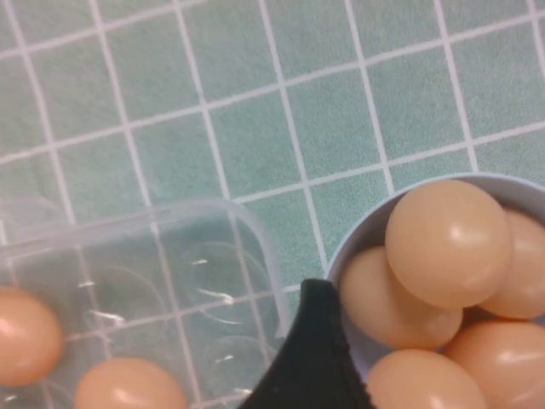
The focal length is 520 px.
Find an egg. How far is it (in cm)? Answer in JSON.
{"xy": [128, 388], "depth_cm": 22.5}
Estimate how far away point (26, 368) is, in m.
0.234
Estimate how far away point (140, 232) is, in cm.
25.2
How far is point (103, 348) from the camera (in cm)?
25.6
